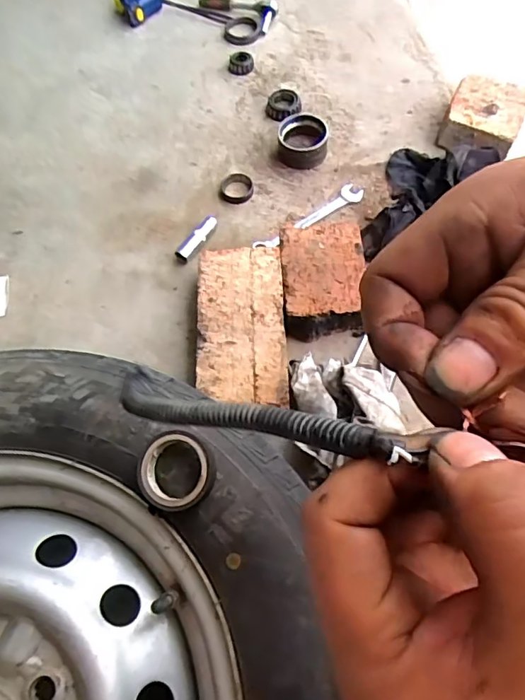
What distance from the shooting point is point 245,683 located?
1.125 feet

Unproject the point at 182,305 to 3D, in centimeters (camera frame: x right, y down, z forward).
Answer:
(-11.1, -6.1, 69.2)

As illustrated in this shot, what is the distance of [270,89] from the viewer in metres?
0.861

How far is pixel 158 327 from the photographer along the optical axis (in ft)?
2.215

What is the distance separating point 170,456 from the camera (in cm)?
39.8

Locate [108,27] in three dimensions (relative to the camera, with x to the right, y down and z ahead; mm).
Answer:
(-290, -609, 942)

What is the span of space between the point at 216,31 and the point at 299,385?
71.2cm

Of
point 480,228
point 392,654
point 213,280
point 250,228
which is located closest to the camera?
point 392,654

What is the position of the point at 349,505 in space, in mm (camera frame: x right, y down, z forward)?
(24, 44, 140)

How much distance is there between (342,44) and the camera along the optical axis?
2.937 ft

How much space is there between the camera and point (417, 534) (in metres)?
0.170

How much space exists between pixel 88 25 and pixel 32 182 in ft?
1.244

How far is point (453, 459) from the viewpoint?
0.131 metres

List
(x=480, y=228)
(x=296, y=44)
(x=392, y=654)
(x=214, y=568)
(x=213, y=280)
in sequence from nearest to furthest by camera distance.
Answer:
(x=392, y=654), (x=480, y=228), (x=214, y=568), (x=213, y=280), (x=296, y=44)

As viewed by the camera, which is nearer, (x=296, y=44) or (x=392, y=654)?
(x=392, y=654)

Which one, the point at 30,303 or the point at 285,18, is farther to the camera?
the point at 285,18

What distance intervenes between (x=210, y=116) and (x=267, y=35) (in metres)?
0.208

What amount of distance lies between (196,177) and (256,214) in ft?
0.413

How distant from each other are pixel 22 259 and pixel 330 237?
450 mm

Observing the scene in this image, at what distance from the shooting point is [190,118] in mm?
837

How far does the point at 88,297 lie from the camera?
0.706m

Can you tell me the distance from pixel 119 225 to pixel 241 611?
58.2 cm

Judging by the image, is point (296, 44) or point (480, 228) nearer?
point (480, 228)
